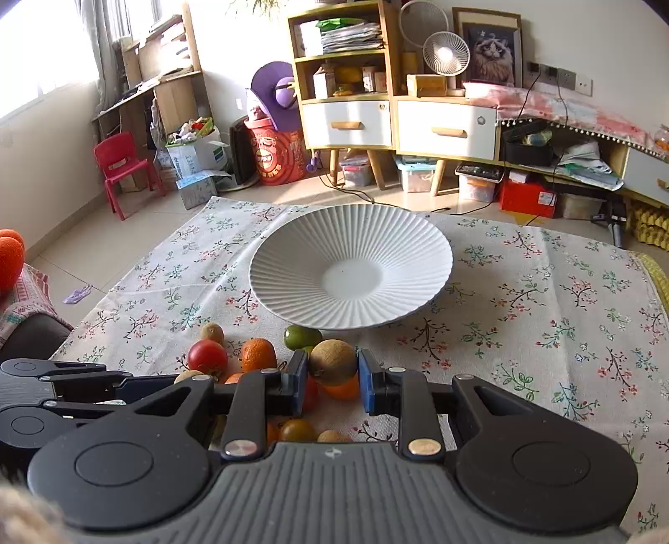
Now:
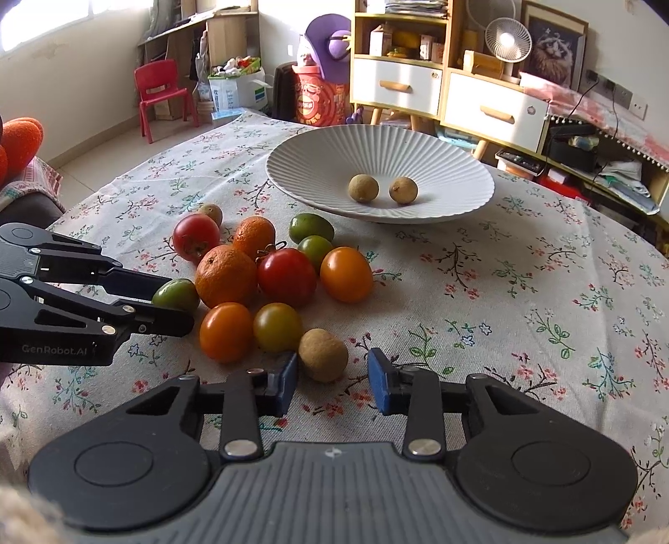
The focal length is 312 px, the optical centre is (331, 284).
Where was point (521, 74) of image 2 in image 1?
[465, 85]
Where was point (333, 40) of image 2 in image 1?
[278, 89]
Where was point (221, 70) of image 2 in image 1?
[177, 137]
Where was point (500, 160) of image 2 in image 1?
[460, 175]
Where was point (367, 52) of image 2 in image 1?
[313, 96]
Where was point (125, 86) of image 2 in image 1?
[87, 164]
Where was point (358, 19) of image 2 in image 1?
[298, 65]
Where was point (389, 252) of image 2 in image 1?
[370, 344]
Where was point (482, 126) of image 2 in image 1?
[437, 147]
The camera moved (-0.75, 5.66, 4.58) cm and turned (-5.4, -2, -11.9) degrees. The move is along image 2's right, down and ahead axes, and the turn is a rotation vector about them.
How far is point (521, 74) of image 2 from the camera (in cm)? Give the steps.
Same point in image 1: (465, 85)
Lens distortion: too large to triangulate
Depth by eye ~ 77.4 cm
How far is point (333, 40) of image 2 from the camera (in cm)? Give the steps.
Same point in image 1: (278, 89)
Lens distortion: too large to triangulate
Depth by eye ~ 98.2 cm
